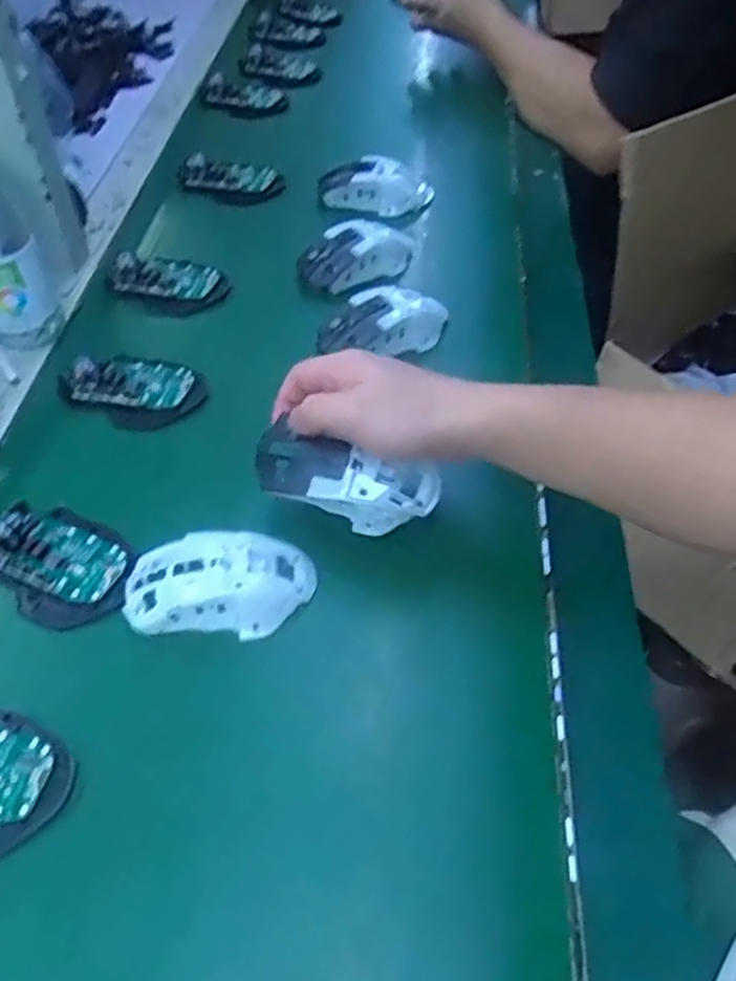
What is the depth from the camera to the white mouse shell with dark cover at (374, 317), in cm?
64.8
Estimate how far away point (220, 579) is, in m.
0.462
